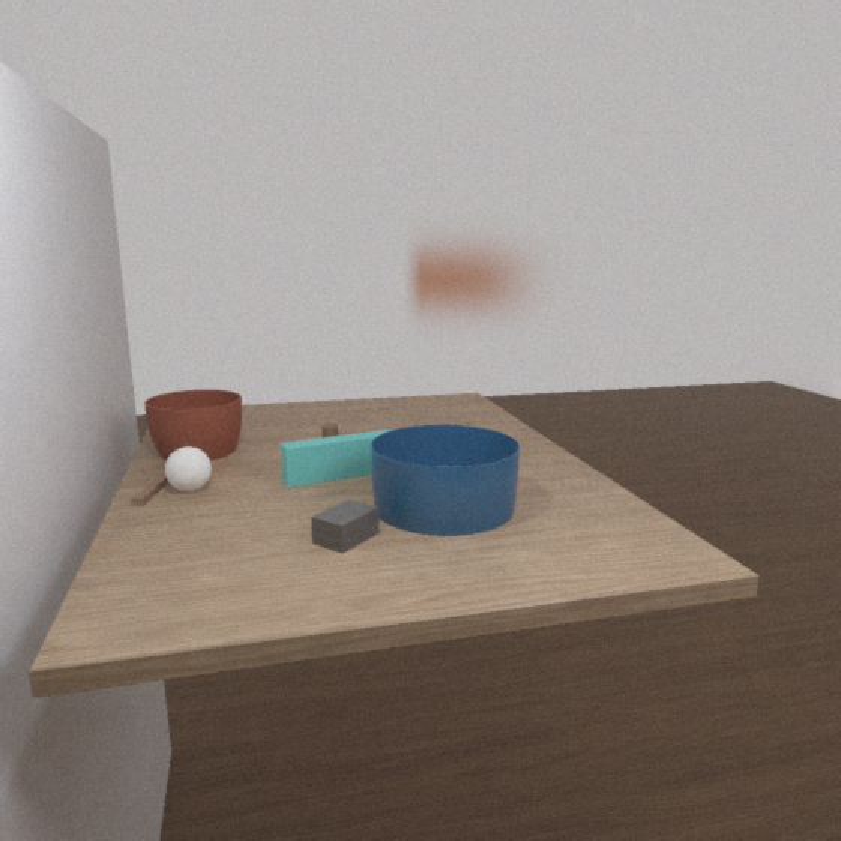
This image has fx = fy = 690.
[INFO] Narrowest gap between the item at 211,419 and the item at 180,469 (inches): 3.6
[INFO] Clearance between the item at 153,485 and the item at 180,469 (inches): 0.7
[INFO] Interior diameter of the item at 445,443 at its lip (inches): 8.1
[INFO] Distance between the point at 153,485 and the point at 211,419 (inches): 6.6
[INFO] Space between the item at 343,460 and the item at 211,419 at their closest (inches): 6.3
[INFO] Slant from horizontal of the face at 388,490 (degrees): 88
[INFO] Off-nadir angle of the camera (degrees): 75
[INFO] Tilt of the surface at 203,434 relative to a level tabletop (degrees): 82
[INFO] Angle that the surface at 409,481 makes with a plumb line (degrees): 1
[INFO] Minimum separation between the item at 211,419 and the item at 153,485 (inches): 1.6
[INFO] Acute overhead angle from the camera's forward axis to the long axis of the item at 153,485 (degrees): 0
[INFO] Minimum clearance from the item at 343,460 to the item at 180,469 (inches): 4.1
